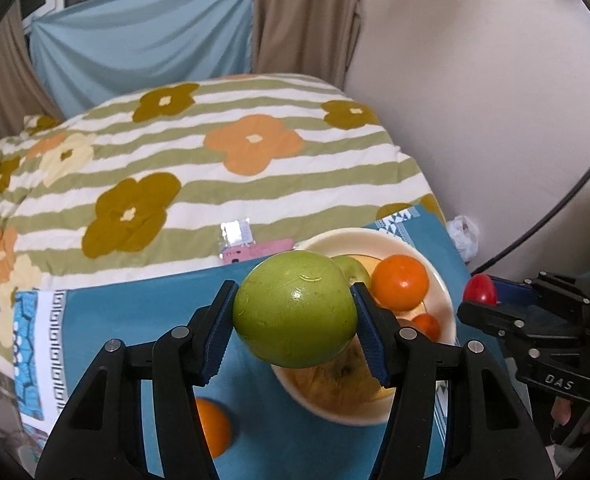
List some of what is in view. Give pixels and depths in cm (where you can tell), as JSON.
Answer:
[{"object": "small orange mandarin", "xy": [214, 428]}, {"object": "large smooth green apple", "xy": [295, 309], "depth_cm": 8.3}, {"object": "blue patterned cloth", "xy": [139, 318], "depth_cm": 20.6}, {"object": "plate", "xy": [448, 298], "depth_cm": 22.1}]

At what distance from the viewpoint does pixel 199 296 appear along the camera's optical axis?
0.23 meters

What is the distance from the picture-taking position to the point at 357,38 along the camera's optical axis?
2.892ft

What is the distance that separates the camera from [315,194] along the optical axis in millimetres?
575

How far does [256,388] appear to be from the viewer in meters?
0.19

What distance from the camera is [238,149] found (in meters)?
0.63

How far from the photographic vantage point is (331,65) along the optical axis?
42.51 inches

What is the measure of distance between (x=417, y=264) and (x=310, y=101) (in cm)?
82.8

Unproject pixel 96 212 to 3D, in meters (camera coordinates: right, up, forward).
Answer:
(-0.519, 0.061, 0.470)

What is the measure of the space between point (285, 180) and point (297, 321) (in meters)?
0.55

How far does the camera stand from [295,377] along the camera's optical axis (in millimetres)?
172

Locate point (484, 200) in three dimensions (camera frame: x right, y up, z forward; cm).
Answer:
(62.4, 11.7, 60.9)

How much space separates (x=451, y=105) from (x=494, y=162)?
0.25 metres

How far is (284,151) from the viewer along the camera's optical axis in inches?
25.70

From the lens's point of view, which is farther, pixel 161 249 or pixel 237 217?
pixel 237 217

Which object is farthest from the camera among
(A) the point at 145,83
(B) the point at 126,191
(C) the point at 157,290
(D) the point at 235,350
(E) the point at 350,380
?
(A) the point at 145,83

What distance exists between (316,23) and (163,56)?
826mm

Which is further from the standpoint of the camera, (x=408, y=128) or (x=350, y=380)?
(x=408, y=128)
